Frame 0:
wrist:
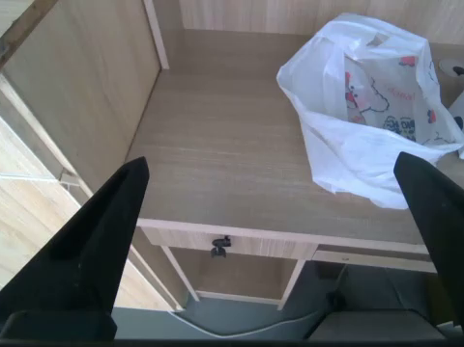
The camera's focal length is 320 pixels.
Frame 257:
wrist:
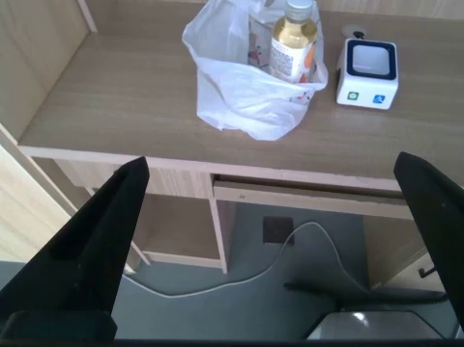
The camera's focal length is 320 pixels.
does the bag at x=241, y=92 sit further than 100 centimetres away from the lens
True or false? false
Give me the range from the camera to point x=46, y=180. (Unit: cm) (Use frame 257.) 61 centimetres
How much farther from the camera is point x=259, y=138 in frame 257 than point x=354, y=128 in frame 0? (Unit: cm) 9 centimetres
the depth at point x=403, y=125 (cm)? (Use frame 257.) 54 centimetres
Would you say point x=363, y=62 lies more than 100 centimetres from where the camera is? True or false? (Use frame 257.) false
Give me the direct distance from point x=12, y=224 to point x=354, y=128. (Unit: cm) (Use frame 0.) 51 centimetres
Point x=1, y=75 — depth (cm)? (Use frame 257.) 49 centimetres
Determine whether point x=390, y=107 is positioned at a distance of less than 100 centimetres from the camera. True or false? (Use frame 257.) true
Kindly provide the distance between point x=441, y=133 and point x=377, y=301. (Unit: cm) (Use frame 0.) 75 centimetres
